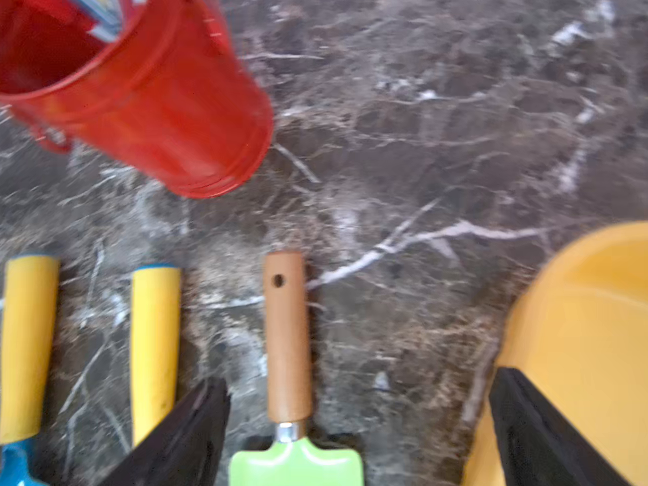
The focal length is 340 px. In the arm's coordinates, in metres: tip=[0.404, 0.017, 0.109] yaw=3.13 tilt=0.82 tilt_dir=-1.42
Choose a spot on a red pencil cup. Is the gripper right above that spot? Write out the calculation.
Red pencil cup: at (155, 96)
Where the gripper would land: (390, 368)
Offset right in the image ≈ -0.092 m
Offset up in the image ≈ 0.106 m
Image right, in the arm's axes = (cos(yaw), sin(yaw)) = (cos(3.13), sin(3.13)) = (-1.000, 0.012)
Image up, in the arm's axes = (-sin(yaw), cos(yaw)) = (-0.012, -1.000)
Move = offset right * image right + offset up * image up = -0.092 * (-1.000, 0.012) + 0.106 * (-0.012, -1.000) = (0.091, -0.107) m
New position = tip + move = (0.404, 0.017) + (0.091, -0.107) = (0.495, -0.090) m
Length of the move = sqrt(0.091^2 + (-0.107)^2) = 0.140 m
Lined up (within 0.02 m)? 0.140 >= 0.02, so no
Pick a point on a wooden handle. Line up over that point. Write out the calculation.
Wooden handle: at (286, 305)
Where the gripper would land: (390, 368)
Offset right in the image ≈ -0.052 m
Offset up in the image ≈ 0.029 m
Image right, in the arm's axes = (cos(yaw), sin(yaw)) = (cos(3.13), sin(3.13)) = (-1.000, 0.012)
Image up, in the arm's axes = (-sin(yaw), cos(yaw)) = (-0.012, -1.000)
Move = offset right * image right + offset up * image up = -0.052 * (-1.000, 0.012) + 0.029 * (-0.012, -1.000) = (0.052, -0.030) m
New position = tip + move = (0.404, 0.017) + (0.052, -0.030) = (0.456, -0.013) m
Length of the move = sqrt(0.052^2 + (-0.030)^2) = 0.060 m
Lined up before the move (within 0.02 m)? 0.060 >= 0.02, so no
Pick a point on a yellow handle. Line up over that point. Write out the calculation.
Yellow handle: at (31, 273)
Where the gripper would land: (390, 368)
Offset right in the image ≈ -0.225 m
Offset up in the image ≈ 0.048 m
Image right, in the arm's axes = (cos(yaw), sin(yaw)) = (cos(3.13), sin(3.13)) = (-1.000, 0.012)
Image up, in the arm's axes = (-sin(yaw), cos(yaw)) = (-0.012, -1.000)
Move = offset right * image right + offset up * image up = -0.225 * (-1.000, 0.012) + 0.048 * (-0.012, -1.000) = (0.224, -0.051) m
New position = tip + move = (0.404, 0.017) + (0.224, -0.051) = (0.628, -0.034) m
Length of the move = sqrt(0.224^2 + (-0.051)^2) = 0.230 m
Lined up before the move (within 0.02 m)? 0.230 >= 0.02, so no
